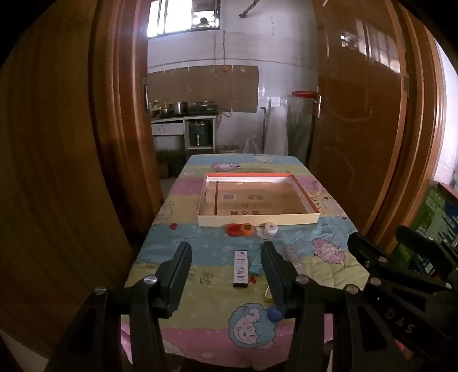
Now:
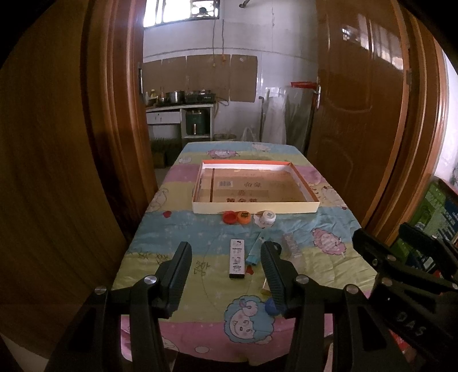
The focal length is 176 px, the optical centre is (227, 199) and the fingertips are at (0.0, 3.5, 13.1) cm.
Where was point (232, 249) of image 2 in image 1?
[236, 260]
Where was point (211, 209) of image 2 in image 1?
[215, 222]
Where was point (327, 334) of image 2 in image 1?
[327, 338]
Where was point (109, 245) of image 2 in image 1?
[117, 256]
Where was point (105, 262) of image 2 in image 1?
[113, 272]
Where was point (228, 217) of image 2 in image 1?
[232, 230]
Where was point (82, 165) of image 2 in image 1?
[91, 178]
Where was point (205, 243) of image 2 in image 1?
[210, 254]
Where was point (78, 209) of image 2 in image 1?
[88, 222]
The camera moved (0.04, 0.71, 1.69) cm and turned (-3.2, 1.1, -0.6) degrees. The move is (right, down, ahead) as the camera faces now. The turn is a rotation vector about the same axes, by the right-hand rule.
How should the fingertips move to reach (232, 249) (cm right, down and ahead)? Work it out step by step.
Same point in image 1: (236, 260)
Lens distortion: small
Corrected for the turn = (236, 260) rotated by (3.2, -1.1, 0.6) degrees = (232, 249)
Shift in x = 232 - 232 = 0 px, too small to triangulate
Depth by eye ≈ 30.3 cm
Right of the camera ≈ 0.9 cm
Down from the camera ≈ 8.8 cm
Offset = (right, down, depth) - fingertips = (0.9, 8.8, 30.3) - (0.0, 3.5, 13.1) = (0.9, 5.3, 17.2) cm
Is that point where the fingertips would close? no
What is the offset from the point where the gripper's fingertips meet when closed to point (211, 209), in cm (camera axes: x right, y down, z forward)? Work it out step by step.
Same point in image 1: (215, 222)
Lens distortion: small
Corrected for the turn = (215, 222) rotated by (3.2, -1.1, 0.6) degrees = (211, 212)
Shift in y = 212 - 209 = 3 px, too small to triangulate
Depth by eye ≈ 38.3 cm
Right of the camera = (x - centre x) × depth / focal length = (211 - 227) × 38.3 / 176 = -3.5 cm
Down from the camera = (y - centre y) × depth / focal length = (209 - 199) × 38.3 / 176 = 2.2 cm
Offset = (right, down, depth) - fingertips = (-3.5, 2.2, 38.3) - (0.0, 3.5, 13.1) = (-3.5, -1.3, 25.2) cm
Is that point where the fingertips would close? no
